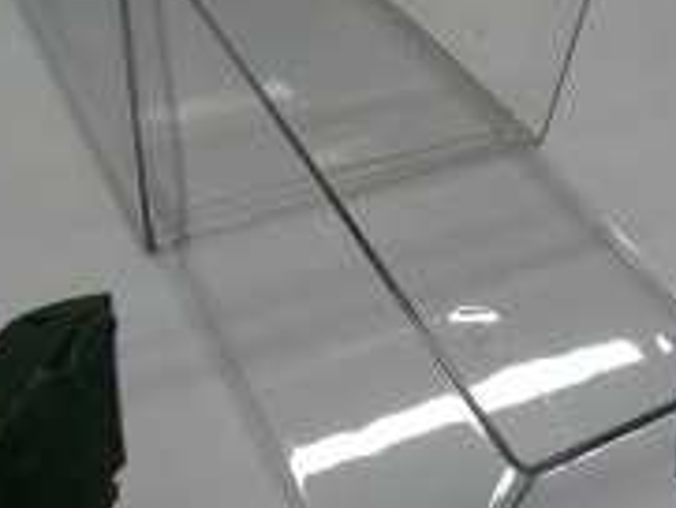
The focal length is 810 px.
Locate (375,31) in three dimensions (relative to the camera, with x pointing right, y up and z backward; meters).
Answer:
(0.014, 0.081, -0.304)

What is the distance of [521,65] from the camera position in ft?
1.007

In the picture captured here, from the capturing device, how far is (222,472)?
21.3 centimetres

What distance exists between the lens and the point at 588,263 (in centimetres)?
28.5

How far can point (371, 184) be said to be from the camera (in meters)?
0.301

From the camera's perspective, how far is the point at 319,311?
25.6 centimetres

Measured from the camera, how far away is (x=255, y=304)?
10.08 inches

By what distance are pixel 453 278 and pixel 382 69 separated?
9.1cm

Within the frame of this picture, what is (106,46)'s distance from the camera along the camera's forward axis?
234 millimetres

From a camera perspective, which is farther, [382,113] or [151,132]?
[382,113]

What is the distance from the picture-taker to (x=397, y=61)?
312mm

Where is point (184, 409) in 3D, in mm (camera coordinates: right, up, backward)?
(-43, -44, -226)

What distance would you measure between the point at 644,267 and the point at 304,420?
0.138 meters

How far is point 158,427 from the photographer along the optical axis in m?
0.220

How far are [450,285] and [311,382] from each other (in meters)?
0.063

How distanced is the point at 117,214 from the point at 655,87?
0.802 feet

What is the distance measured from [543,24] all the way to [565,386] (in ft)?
0.427

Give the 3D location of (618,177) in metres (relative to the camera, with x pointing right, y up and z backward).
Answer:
(0.110, 0.030, -0.323)

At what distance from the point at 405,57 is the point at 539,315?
0.111 meters

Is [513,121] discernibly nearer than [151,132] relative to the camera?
No
